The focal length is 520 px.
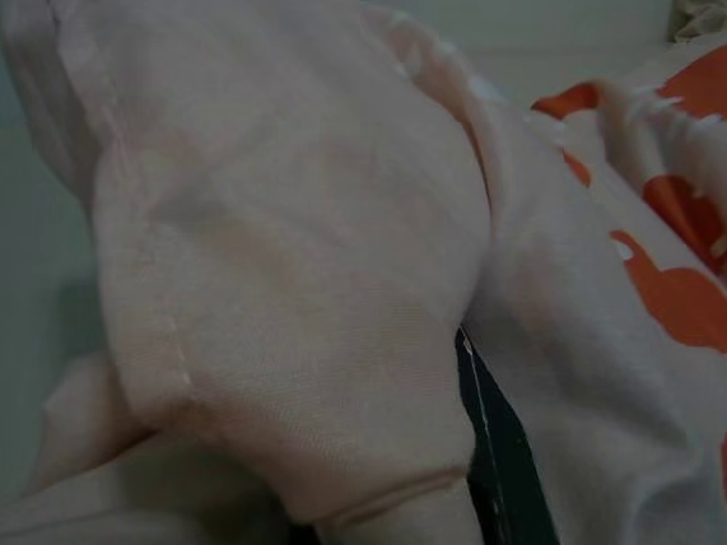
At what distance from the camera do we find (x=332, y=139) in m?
0.09

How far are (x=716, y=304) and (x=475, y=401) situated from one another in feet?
0.31

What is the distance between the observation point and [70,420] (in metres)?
0.09

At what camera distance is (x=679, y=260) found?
14.3 centimetres

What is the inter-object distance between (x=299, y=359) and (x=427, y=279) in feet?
0.08

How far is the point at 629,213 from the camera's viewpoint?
0.16m

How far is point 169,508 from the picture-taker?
78 millimetres

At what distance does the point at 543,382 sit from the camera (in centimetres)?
9.5

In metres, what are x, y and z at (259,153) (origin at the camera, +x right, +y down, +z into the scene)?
(-0.016, -0.018, 0.078)

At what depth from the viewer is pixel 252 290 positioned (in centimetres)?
6.4

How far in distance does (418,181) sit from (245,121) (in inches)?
1.22

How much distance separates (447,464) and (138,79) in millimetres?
76

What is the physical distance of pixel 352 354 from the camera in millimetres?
62

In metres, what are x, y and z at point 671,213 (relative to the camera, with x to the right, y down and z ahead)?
(0.102, -0.020, 0.171)

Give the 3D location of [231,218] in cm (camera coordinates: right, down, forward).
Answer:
(-1.8, -0.7, 6.9)

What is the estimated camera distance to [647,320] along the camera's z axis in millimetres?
100

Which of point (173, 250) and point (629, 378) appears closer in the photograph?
point (173, 250)

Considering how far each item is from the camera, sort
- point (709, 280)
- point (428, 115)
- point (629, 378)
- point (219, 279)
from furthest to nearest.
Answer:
point (709, 280) > point (428, 115) > point (629, 378) > point (219, 279)

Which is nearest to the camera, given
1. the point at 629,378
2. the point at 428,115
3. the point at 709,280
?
the point at 629,378

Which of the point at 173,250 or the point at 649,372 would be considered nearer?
the point at 173,250

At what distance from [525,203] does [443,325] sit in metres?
0.04

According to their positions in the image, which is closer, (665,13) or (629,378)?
(629,378)

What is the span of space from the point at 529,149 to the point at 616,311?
4.1 centimetres
